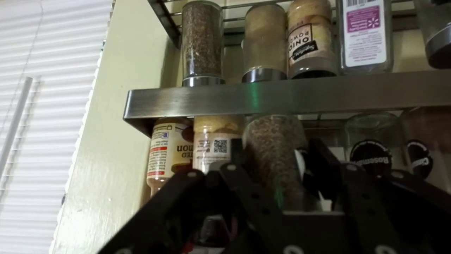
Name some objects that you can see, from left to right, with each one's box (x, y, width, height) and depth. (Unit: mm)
- white window blind: [0, 0, 113, 254]; 484 mm
- metal spice rack: [123, 70, 328, 75]; 172 mm
- spice bottle with yellow label: [147, 117, 46, 79]; 216 mm
- metal spice rack: [148, 0, 271, 48]; 271 mm
- spice bottle with yellow label: [288, 0, 50, 79]; 228 mm
- spice bottle with purple label: [336, 0, 57, 75]; 216 mm

